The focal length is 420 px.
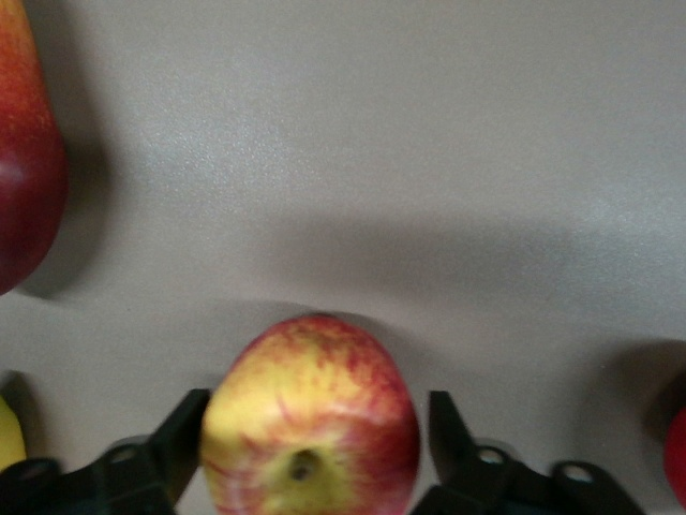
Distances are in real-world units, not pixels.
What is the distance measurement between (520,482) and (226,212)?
13.7cm

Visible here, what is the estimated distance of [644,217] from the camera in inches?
6.58

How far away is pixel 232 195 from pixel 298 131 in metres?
0.038

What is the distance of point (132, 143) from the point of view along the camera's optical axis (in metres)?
0.167

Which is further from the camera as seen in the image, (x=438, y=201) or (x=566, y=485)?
(x=438, y=201)

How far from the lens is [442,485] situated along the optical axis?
9.2 cm

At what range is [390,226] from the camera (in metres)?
0.170

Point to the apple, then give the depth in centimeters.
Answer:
(312, 430), 11.6 centimeters

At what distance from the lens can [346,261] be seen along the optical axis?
17.3 centimetres

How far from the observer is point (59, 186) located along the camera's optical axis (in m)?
0.146

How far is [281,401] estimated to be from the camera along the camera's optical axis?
0.118 meters

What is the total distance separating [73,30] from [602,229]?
22.5 cm

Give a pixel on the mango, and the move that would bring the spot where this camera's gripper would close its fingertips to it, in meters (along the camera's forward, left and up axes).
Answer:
[21, 161], offset (-0.033, 0.093, 0.094)

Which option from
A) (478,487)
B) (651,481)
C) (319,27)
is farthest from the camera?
(651,481)

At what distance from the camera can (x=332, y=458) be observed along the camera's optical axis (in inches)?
4.69

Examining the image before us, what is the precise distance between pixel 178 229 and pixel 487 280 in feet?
0.426

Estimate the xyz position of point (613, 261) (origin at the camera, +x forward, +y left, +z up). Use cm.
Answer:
(17.0, -11.0, 0.0)

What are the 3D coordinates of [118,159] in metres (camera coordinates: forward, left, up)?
(0.168, 0.093, 0.042)

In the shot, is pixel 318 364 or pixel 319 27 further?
pixel 319 27
